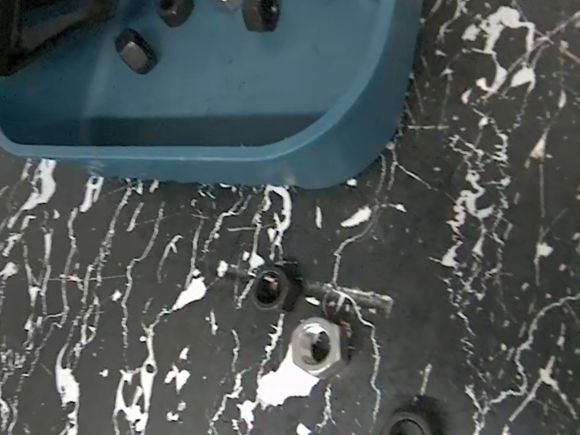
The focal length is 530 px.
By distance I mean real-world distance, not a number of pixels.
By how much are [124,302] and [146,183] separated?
0.231 ft

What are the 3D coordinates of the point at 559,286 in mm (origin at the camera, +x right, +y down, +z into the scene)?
(105, 26, 207)

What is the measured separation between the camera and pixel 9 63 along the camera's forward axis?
1.000 feet

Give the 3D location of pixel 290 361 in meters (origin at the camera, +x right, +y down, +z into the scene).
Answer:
(0.000, 0.065, 0.250)

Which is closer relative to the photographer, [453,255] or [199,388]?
[453,255]

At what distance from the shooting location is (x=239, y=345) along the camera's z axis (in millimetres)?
265

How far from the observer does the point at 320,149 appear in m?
0.21

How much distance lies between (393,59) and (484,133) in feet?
0.18

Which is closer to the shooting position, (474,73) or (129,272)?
(474,73)

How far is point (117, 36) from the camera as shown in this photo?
38.1 centimetres

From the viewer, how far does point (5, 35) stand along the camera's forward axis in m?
0.29

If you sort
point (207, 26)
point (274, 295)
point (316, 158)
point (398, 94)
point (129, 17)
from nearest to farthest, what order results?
point (316, 158), point (398, 94), point (274, 295), point (207, 26), point (129, 17)

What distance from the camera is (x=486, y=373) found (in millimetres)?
209

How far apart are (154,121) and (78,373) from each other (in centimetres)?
15.2

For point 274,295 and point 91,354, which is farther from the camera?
point 91,354

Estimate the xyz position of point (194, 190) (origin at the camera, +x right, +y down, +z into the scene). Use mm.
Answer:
(-56, -14, 310)

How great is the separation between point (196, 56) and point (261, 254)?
13.6cm

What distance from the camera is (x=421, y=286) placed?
0.760 ft

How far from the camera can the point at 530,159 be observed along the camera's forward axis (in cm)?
22.7

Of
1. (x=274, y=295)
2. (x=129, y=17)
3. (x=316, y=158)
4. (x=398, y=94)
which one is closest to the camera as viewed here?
(x=316, y=158)

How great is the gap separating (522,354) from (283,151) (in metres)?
0.12

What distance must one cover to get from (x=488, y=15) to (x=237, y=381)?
204 mm

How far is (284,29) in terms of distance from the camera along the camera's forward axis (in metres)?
0.31
